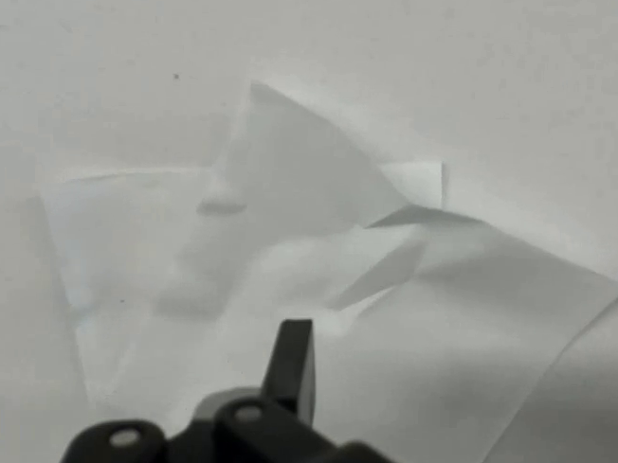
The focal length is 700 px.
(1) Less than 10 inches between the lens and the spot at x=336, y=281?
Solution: yes
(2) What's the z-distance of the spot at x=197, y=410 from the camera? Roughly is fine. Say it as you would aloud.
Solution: nine inches
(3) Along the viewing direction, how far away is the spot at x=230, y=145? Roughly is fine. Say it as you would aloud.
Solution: eight inches
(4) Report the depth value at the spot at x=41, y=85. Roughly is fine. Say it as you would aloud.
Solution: nine inches
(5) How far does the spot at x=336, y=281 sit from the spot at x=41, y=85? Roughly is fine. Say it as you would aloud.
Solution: four inches
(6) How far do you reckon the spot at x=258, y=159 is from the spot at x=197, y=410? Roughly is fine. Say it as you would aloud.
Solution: three inches
